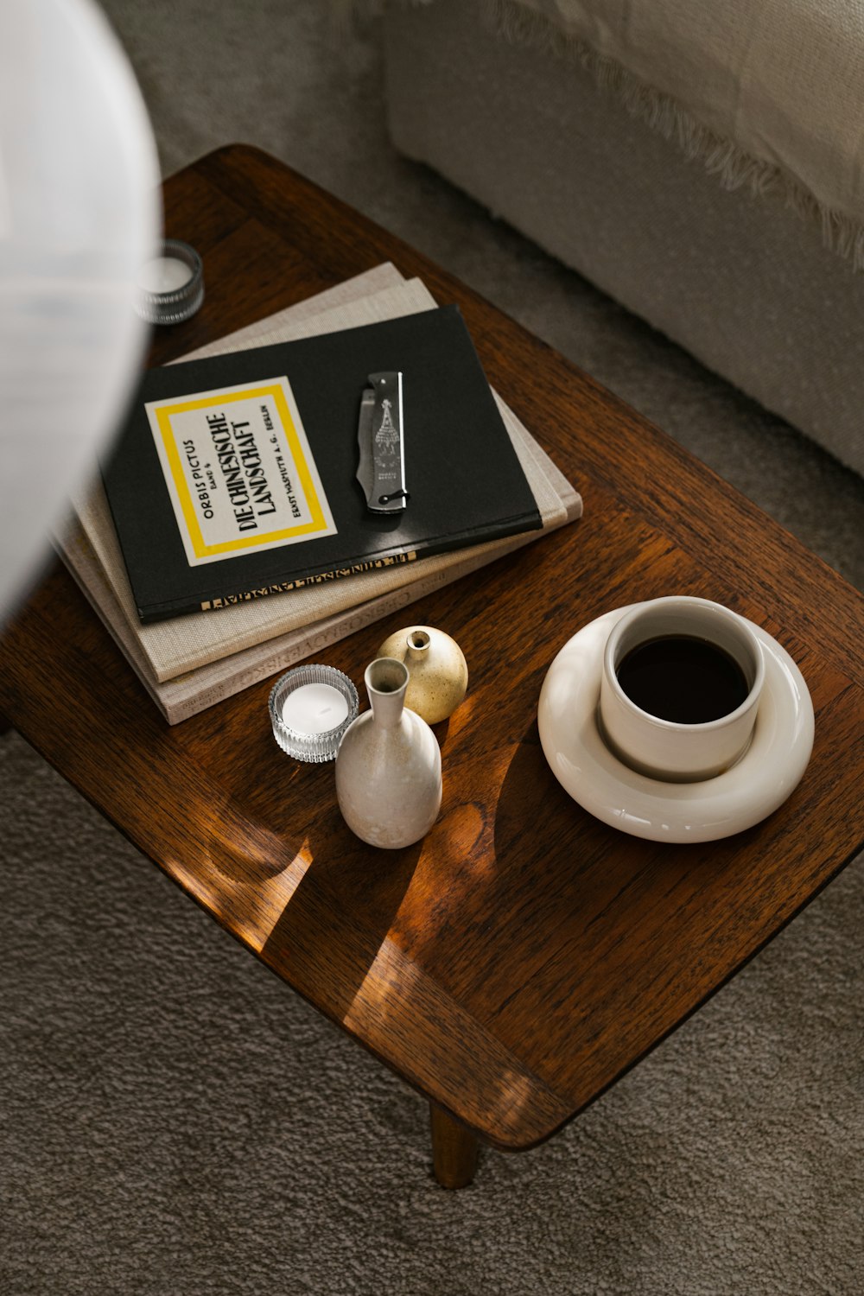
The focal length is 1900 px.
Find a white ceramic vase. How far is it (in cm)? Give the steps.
Position in the image: (389, 765)
Edge pixels: (385, 657), (391, 849)
Span in the image = √((391 - 385)² + (849 - 657)²) = 192 px
Actual span ≈ 10.3 cm
Distance from the camera = focal length · actual span / span in the image = 1900 · 10.3 / 192 = 101.9 cm
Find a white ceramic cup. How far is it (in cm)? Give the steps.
Position in the image: (675, 736)
Edge pixels: (667, 780), (690, 598)
Span in the image = √((690 - 667)² + (780 - 598)²) = 183 px
Actual span ≈ 10.0 cm
Distance from the camera = focal length · actual span / span in the image = 1900 · 10.0 / 183 = 103.8 cm
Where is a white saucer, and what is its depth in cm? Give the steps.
Position in the image: (654, 795)
Edge pixels: (540, 733), (804, 769)
Span in the image = √((804 - 540)² + (769 - 733)²) = 266 px
Actual span ≈ 14.8 cm
Distance from the camera = focal length · actual span / span in the image = 1900 · 14.8 / 266 = 105.7 cm
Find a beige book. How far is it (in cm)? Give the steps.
Position in the image: (290, 616)
Edge pixels: (139, 674), (496, 398)
Span in the image = √((496 - 139)² + (674 - 398)²) = 451 px
Actual span ≈ 27.1 cm
Distance from the camera = focal length · actual span / span in the image = 1900 · 27.1 / 451 = 114.2 cm
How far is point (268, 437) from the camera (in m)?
1.19
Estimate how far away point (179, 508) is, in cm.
116.2
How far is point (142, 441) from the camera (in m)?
1.19
